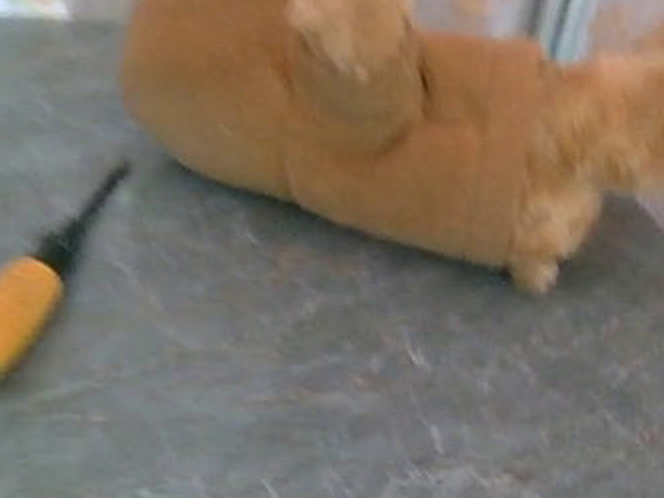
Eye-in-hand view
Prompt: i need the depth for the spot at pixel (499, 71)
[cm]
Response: Roughly 30.8 cm.

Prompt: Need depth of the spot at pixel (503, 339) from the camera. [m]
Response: About 0.324 m.

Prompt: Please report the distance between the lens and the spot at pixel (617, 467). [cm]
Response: The depth is 27.1 cm.

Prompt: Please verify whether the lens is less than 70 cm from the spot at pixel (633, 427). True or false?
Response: true

